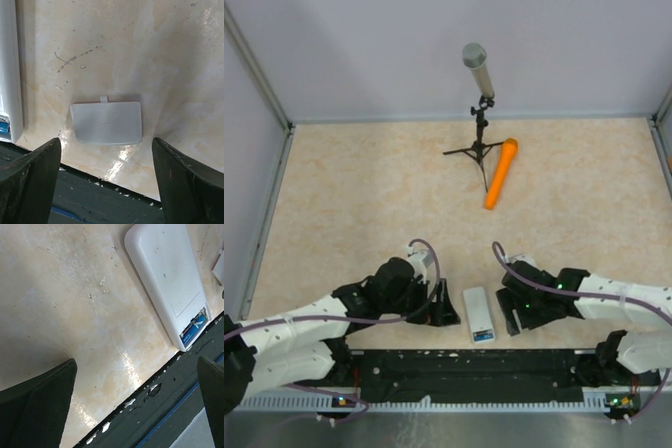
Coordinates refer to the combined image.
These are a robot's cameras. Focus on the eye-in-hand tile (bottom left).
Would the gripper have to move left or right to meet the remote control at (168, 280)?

right

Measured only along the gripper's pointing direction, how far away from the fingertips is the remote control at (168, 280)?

around 5.9 centimetres

